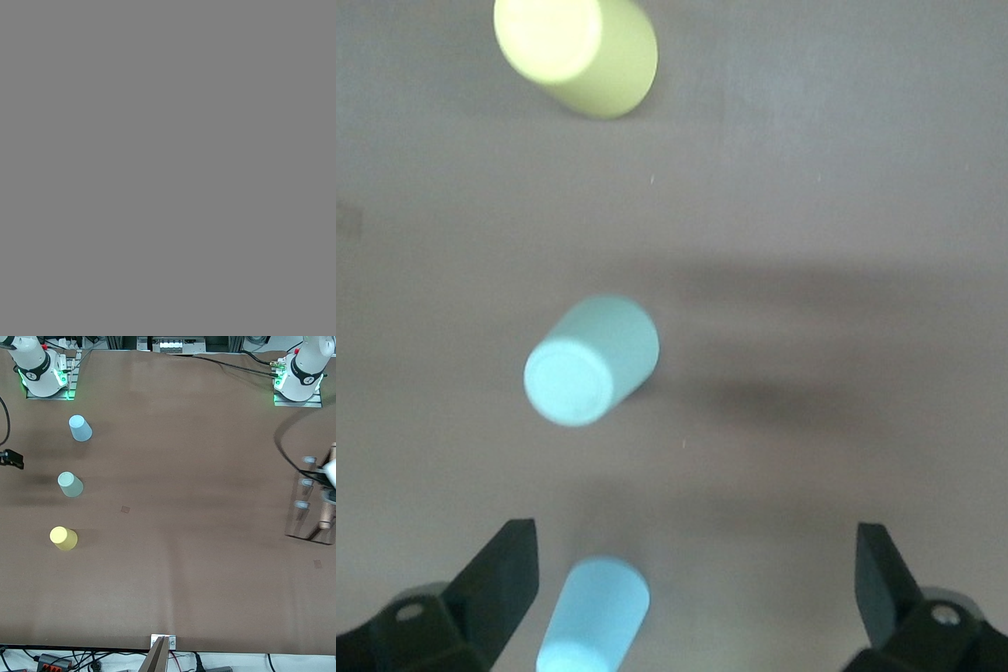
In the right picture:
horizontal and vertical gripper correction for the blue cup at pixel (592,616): 98 millimeters left, 180 millimeters down
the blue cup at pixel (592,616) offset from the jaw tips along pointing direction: 228 millimeters
